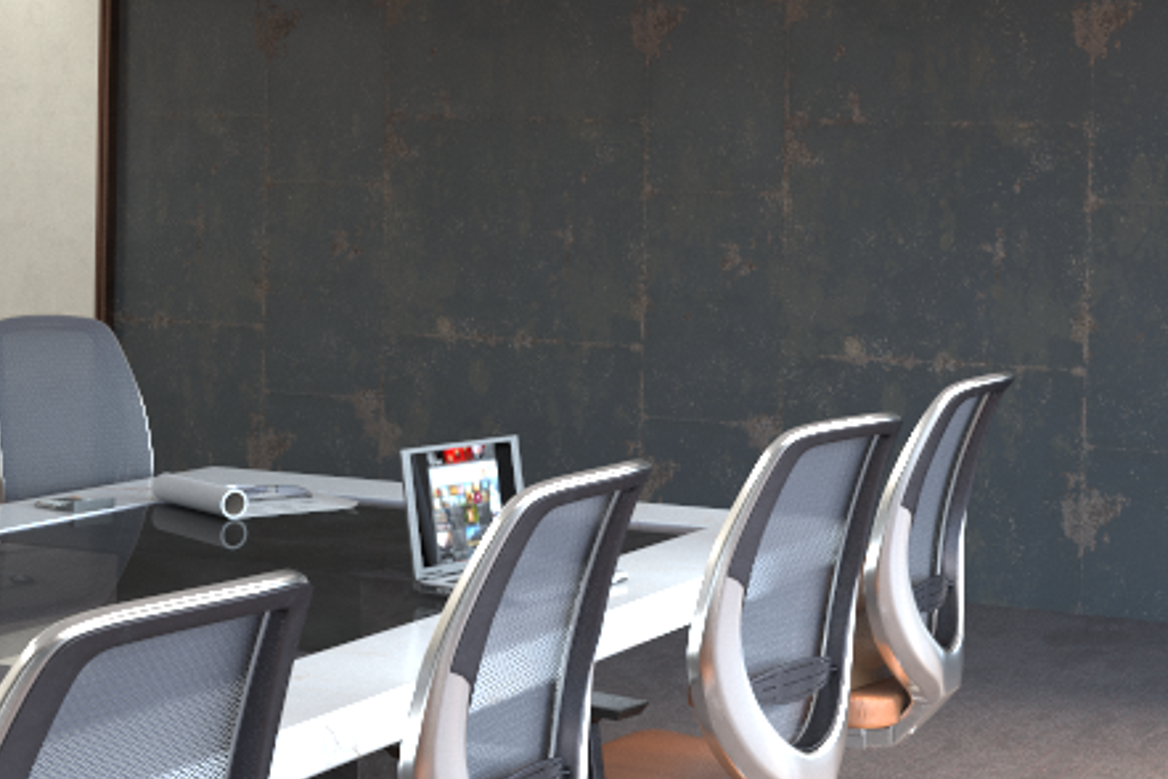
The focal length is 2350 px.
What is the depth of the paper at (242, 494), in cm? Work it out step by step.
Endpoints: (152, 491), (355, 501)
True size: about 50.5 cm
Size in pixels = sqrt((355 - 152)^2 + (501 - 491)^2) = 203 px
Depth = focal length * true size / size in pixels = 2350 * 50.5 / 203 = 584.6 cm
